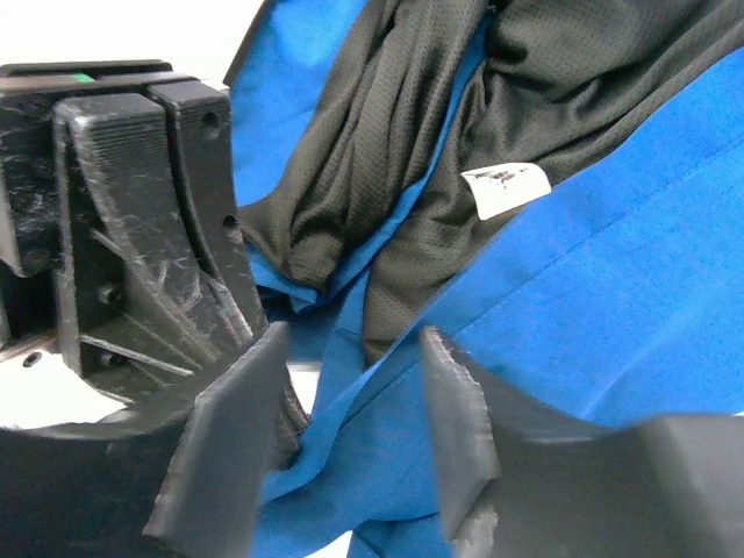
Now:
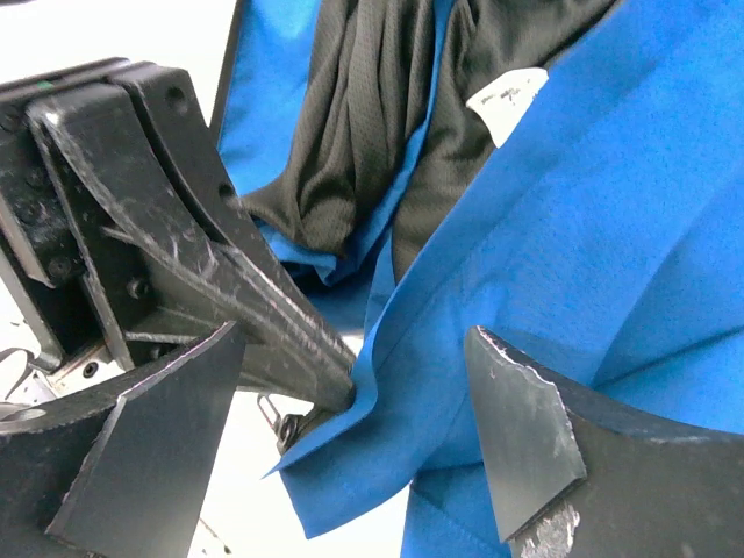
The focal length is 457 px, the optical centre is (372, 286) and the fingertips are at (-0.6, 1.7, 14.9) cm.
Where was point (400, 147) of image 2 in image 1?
[395, 196]
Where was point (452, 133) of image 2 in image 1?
[446, 198]
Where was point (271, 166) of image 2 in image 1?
[258, 184]
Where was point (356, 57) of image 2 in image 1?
[370, 102]
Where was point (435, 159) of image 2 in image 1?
[425, 218]
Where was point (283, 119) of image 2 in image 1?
[279, 139]
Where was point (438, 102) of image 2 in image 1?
[439, 165]
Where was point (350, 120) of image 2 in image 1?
[354, 161]
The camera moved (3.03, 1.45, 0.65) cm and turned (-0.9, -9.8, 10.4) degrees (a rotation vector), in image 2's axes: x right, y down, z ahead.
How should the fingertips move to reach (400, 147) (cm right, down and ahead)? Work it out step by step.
In image 1: (395, 196)
Lens distortion: small
Without the rotation = (395, 196) rotated by (0.9, 9.8, -10.4) degrees = (457, 177)
Shift in x = 457 - 400 = 57 px
Pixels from centre = 457 - 372 = 85 px
Depth = (focal length · move right - pixels from centre · move ahead) / shift = (457 · 3.03 - 85 · 0.65) / 57 = (1384.71 - 55.25) / 57 = 1329.46 / 57 = 23.3 cm
Right of the camera = (x - centre x) · depth / focal length = (400 - 372) · 23.3 / 457 = 1.4 cm
Down from the camera = (y - centre y) · depth / focal length = (147 - 286) · 23.3 / 457 = -7.1 cm
Offset = (right, down, depth) - fingertips = (1.4, -7.1, 23.3) - (-0.6, 1.7, 14.9) = (2.0, -8.8, 8.4) cm
If I closed now, would that point be between the fingertips? no
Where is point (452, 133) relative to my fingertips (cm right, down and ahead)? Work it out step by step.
In image 1: (446, 198)
Lens distortion: small
Without the rotation = (446, 198) rotated by (0.9, 9.8, -10.4) degrees = (510, 167)
Shift in x = 510 - 452 = 58 px
Pixels from centre = 510 - 372 = 138 px
Depth = (focal length · move right - pixels from centre · move ahead) / shift = (457 · 3.03 - 138 · 0.65) / 58 = (1384.71 - 89.7) / 58 = 1295.01 / 58 = 22.3 cm
Right of the camera = (x - centre x) · depth / focal length = (452 - 372) · 22.3 / 457 = 3.9 cm
Down from the camera = (y - centre y) · depth / focal length = (133 - 286) · 22.3 / 457 = -7.5 cm
Offset = (right, down, depth) - fingertips = (3.9, -7.5, 22.3) - (-0.6, 1.7, 14.9) = (4.5, -9.2, 7.4) cm
If I closed now, would that point be between the fingertips? no
